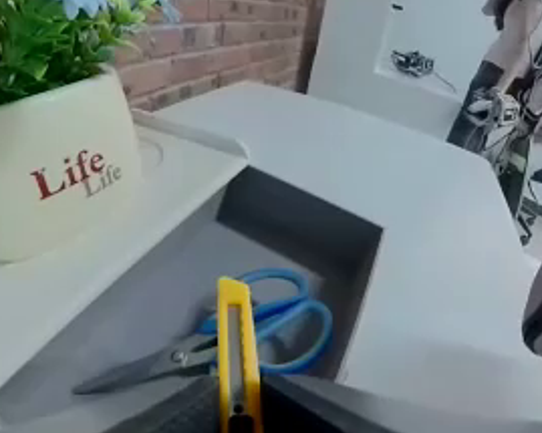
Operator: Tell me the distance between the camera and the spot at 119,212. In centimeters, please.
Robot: ~18.4 cm
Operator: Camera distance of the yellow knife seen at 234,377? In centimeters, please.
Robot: ~10.4 cm
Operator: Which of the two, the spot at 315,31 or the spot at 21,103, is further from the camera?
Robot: the spot at 315,31
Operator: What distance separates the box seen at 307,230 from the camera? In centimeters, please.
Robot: ~25.9 cm
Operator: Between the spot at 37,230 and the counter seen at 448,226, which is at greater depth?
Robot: the counter seen at 448,226
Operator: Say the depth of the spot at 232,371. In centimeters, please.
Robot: ~10.5 cm
